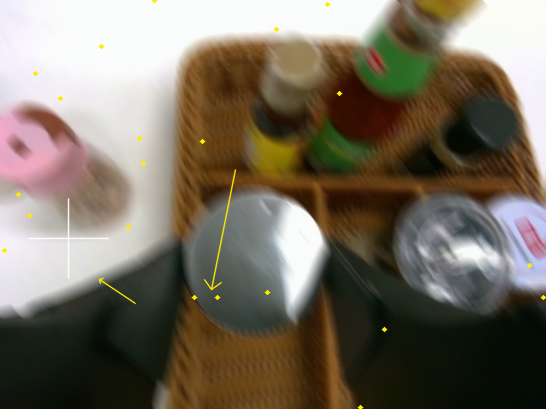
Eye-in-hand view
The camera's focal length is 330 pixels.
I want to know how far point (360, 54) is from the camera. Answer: 18.7 cm
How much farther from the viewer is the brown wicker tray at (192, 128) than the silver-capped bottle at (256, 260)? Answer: 12.4 cm
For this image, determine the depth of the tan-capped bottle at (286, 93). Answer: 16.4 cm
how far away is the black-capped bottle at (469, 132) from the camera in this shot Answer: 21.7 cm
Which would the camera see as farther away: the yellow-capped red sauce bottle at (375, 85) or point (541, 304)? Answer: The yellow-capped red sauce bottle at (375, 85)
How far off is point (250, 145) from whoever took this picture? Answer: 22.9 cm
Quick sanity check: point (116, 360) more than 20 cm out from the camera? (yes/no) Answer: No
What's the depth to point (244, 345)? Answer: 26.3 cm
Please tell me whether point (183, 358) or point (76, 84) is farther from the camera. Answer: Point (76, 84)
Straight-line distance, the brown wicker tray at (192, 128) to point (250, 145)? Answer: 5.4 cm
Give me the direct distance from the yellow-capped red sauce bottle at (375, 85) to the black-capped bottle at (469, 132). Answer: 8.2 cm
